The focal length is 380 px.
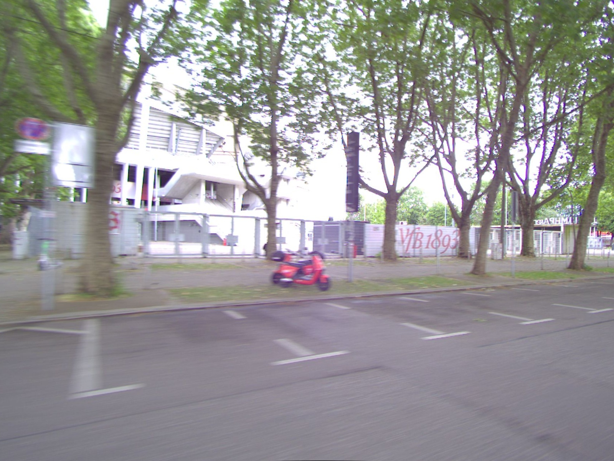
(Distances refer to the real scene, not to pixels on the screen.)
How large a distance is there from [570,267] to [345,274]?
12532 millimetres

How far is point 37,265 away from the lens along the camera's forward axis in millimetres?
15252

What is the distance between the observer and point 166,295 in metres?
9.53

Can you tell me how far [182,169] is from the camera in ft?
194

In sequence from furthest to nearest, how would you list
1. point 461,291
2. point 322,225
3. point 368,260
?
1. point 322,225
2. point 368,260
3. point 461,291

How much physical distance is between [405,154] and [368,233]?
6.75 meters

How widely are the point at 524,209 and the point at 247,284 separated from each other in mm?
26032

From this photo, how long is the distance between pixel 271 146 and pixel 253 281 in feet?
28.0

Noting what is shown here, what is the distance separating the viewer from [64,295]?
830 centimetres

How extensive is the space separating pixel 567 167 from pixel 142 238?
99.6ft

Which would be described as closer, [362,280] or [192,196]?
[362,280]

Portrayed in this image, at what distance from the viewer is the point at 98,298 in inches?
338

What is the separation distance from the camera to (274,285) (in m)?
11.2

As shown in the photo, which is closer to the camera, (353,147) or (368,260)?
(353,147)

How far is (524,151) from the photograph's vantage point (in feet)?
97.8

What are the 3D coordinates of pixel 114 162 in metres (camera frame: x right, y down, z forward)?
(-4.15, -1.41, 8.36)

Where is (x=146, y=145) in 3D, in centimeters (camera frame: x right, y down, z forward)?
(-3117, -1587, 7500)

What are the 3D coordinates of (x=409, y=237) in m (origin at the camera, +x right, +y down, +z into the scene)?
(8.46, 0.59, 30.68)

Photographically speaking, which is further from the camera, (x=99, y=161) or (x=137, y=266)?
(x=137, y=266)

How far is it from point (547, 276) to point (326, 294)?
1070cm

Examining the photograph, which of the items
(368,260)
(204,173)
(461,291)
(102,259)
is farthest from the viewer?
(204,173)

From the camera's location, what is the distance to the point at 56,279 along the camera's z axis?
11.8 metres

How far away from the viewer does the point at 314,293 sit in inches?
401
